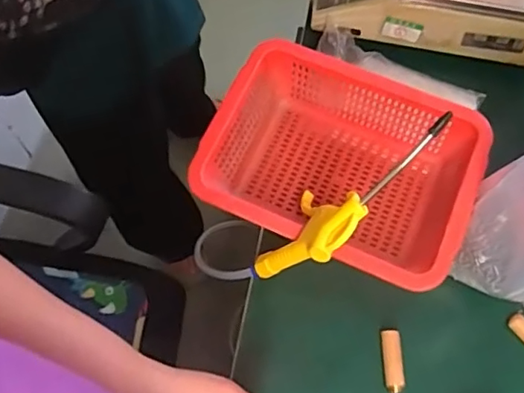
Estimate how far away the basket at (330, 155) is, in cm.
57.6
